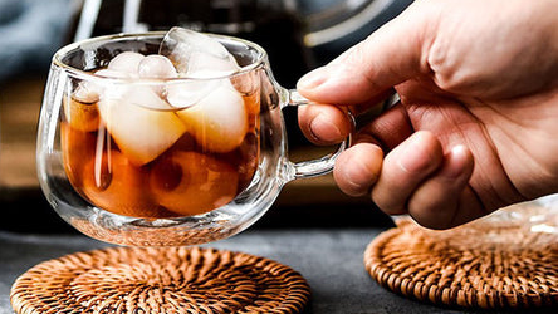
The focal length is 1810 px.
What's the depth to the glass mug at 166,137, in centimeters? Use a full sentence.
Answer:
Measured from the camera, the glass mug at 166,137 is 61.1 cm away.
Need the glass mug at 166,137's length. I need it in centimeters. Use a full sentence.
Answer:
The longest side of the glass mug at 166,137 is approximately 10.7 cm.
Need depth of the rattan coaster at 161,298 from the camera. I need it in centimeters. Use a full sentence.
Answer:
The z-distance from the camera to the rattan coaster at 161,298 is 65.1 cm.
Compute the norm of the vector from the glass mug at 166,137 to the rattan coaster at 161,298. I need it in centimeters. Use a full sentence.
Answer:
Taking depth into account, the glass mug at 166,137 and the rattan coaster at 161,298 are 7.2 cm apart.
